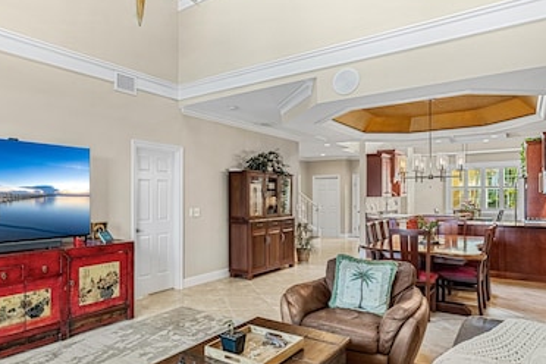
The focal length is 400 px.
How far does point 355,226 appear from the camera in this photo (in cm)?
1260

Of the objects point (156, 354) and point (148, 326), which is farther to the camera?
point (148, 326)

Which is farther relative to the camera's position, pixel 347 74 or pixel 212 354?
pixel 347 74

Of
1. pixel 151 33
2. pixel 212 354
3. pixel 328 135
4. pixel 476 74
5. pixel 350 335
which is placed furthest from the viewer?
pixel 328 135

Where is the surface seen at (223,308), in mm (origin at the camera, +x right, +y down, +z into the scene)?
(-612, 1528, 4749)

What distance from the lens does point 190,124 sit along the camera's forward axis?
19.2 feet

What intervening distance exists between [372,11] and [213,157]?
3.05m

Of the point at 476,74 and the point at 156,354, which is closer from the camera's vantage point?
the point at 156,354

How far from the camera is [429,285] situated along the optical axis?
465cm

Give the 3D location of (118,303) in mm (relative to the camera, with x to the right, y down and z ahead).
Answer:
(-1637, 1279, 3966)

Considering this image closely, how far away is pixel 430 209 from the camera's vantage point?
11.7m

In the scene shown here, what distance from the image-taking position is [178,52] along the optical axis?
561 cm

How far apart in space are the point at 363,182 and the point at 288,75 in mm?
4653

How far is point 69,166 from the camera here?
148 inches

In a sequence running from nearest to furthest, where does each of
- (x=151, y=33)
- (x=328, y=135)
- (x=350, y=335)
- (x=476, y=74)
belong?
1. (x=350, y=335)
2. (x=476, y=74)
3. (x=151, y=33)
4. (x=328, y=135)

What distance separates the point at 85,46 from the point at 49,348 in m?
3.25

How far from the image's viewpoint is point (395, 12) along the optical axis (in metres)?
4.22

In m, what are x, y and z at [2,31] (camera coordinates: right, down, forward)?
(-2.61, -1.47, 3.52)

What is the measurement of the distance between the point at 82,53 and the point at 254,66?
79.0 inches

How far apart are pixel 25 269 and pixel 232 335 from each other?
2123mm

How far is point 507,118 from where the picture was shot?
23.4 feet

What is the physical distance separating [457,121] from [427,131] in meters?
0.50

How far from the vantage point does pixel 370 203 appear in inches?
445
